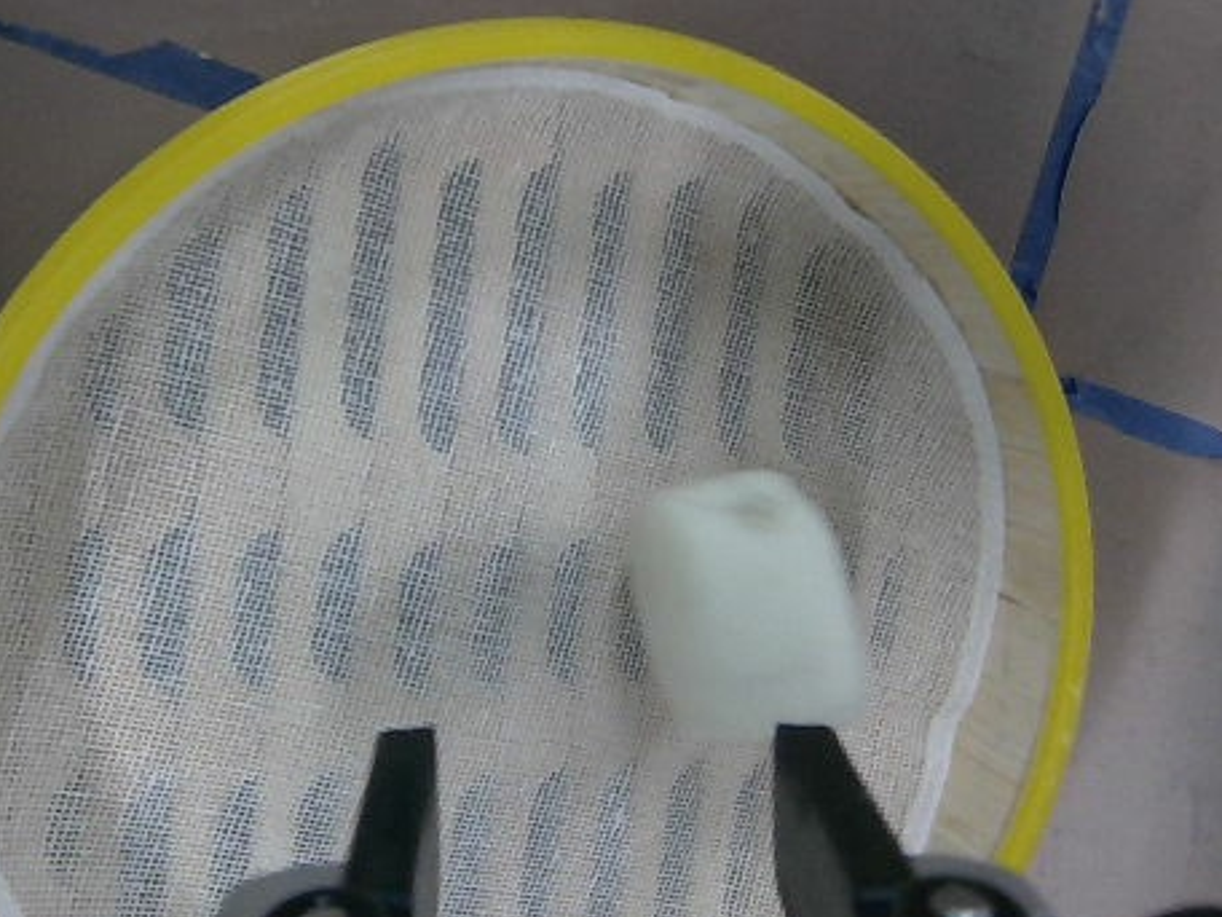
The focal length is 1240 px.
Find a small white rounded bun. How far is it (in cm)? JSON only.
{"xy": [749, 618], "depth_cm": 20.2}
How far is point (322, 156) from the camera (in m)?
0.20
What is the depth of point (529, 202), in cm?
20.5
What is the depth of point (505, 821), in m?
0.21
